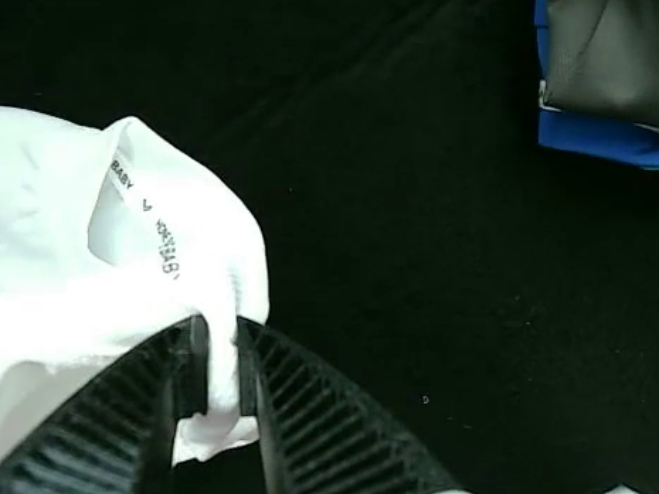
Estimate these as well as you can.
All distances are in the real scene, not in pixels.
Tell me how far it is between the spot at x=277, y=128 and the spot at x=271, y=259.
5.2 cm

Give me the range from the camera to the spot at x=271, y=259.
25.5 cm

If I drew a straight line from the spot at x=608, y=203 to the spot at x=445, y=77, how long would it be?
7.6 cm

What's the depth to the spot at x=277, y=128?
25.5 cm

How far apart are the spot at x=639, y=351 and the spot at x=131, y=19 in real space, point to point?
23.5 cm

